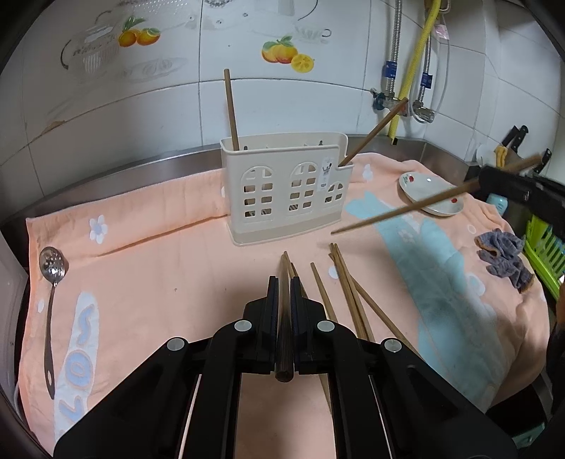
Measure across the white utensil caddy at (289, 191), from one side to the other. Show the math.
True size ≈ 15.5 cm
Edges: (284, 133), (294, 235)
Size in pixels = sqrt((294 - 284)^2 + (235 - 133)^2) = 102 px
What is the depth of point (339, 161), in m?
0.334
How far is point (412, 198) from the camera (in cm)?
42.6
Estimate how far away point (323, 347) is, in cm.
7.2
